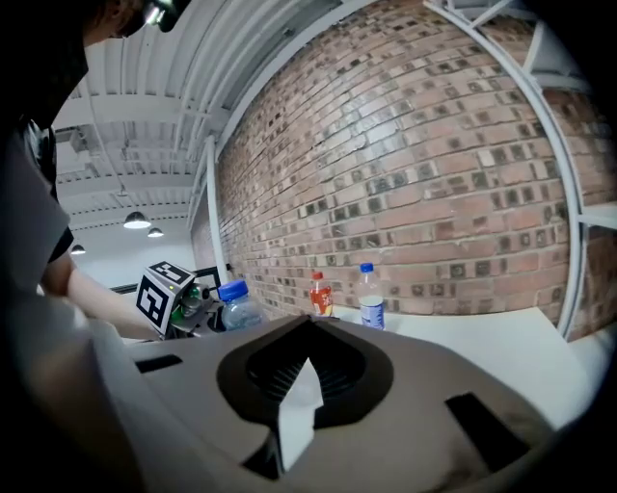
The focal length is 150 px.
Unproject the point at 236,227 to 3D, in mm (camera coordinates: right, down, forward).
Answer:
(-709, -154, 1369)

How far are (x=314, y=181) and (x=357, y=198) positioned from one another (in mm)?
228

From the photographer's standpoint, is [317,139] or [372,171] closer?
[372,171]

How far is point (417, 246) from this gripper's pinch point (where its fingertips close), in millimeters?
458

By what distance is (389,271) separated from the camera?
464mm

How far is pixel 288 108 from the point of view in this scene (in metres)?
0.682

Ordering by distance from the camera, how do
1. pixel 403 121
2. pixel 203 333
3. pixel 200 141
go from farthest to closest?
pixel 200 141, pixel 403 121, pixel 203 333

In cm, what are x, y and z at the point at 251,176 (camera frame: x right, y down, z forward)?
(-44.5, -52.6, 105.0)

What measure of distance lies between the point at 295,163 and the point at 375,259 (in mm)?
607

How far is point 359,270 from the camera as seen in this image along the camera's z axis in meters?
0.545

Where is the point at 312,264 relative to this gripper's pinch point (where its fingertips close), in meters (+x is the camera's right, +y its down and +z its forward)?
(0.034, 0.052, 0.607)

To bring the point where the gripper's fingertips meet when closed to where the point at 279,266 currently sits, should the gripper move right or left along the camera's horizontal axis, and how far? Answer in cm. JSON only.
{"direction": "left", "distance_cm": 17.6}

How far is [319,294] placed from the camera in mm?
403

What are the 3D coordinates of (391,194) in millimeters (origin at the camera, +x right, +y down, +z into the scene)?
(279, -162, 428)

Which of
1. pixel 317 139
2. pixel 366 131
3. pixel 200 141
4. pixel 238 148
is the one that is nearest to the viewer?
pixel 366 131

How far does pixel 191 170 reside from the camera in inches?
100.54

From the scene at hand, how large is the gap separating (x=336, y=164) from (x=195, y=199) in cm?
376.7

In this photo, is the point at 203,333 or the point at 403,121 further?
the point at 403,121

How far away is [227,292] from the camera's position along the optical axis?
0.188 m

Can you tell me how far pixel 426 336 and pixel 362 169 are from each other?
1.907 feet

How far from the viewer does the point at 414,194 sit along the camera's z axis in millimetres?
381

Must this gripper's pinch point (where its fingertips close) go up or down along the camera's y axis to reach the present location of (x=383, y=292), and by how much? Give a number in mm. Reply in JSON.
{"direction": "down", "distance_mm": 129}

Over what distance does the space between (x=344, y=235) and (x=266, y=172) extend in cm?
68.9

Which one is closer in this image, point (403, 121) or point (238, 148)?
point (403, 121)

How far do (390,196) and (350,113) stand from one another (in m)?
0.392

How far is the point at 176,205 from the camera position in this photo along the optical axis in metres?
3.219

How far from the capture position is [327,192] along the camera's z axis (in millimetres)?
600
